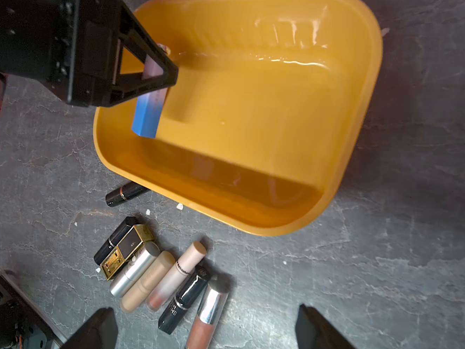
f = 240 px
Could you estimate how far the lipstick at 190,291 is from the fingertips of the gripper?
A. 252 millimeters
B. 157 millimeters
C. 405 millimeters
B. 157 millimeters

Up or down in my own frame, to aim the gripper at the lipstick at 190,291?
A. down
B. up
A. down

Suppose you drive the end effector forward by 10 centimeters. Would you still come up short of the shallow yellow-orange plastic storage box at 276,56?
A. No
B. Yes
B. Yes

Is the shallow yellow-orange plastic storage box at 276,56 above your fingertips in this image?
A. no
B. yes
B. yes

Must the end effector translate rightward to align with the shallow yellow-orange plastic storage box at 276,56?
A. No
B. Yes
B. Yes

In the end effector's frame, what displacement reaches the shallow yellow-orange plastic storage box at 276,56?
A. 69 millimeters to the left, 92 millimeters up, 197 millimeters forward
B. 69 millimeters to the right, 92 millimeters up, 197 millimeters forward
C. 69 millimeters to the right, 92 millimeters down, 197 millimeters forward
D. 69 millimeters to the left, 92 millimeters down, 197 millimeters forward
B. 69 millimeters to the right, 92 millimeters up, 197 millimeters forward

